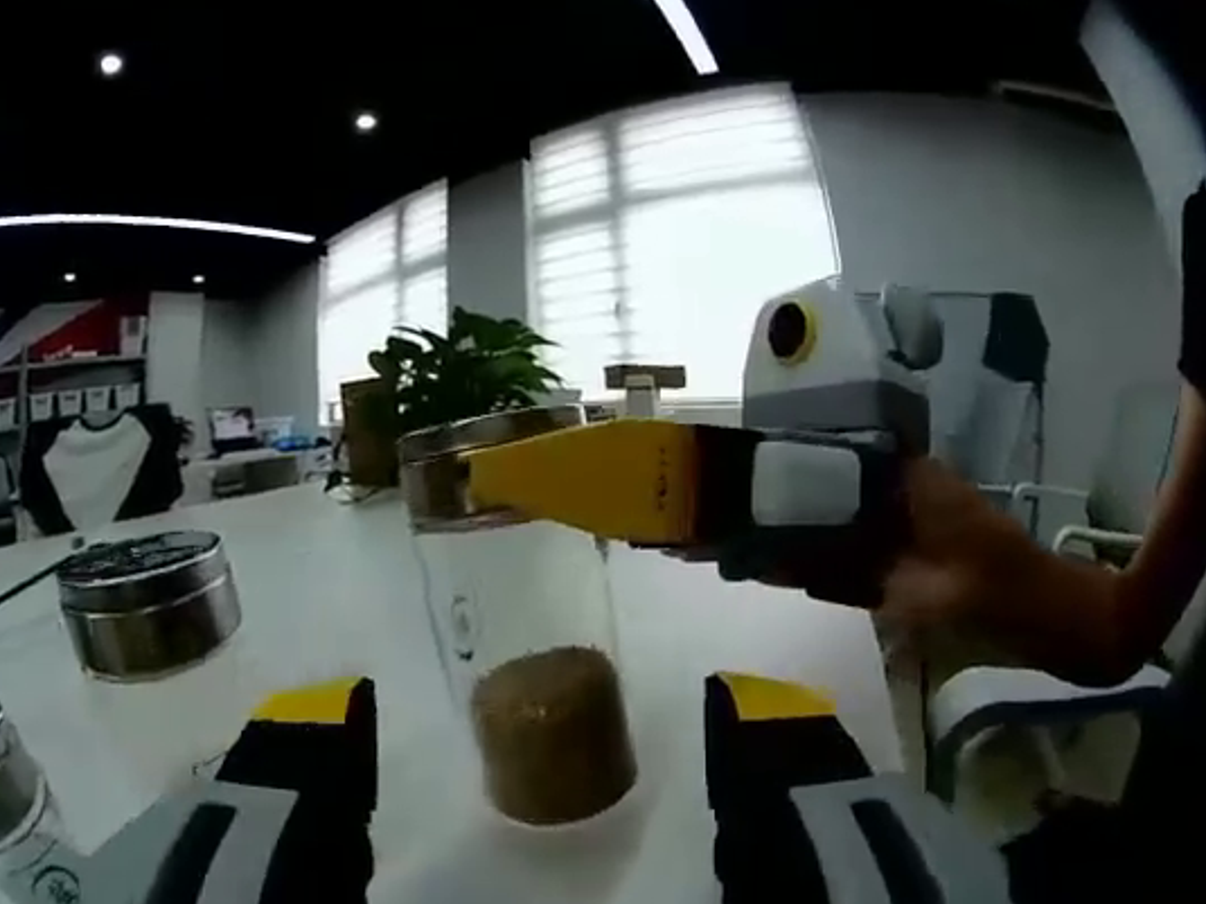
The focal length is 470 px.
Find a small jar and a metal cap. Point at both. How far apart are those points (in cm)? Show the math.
Small jar: at (517, 589), depth: about 10.5 cm
Metal cap: at (431, 454), depth: about 10.8 cm
Difference across the image: about 3.7 cm
Depth difference = 10.8 - 10.5 = 0.3 cm
Total distance = sqrt(difference across the image^2 + depth difference^2) = sqrt(3.7^2 + 0.3^2) = 3.7 cm
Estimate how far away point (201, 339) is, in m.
3.94
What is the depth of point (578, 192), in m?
2.42
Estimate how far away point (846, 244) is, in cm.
169.1
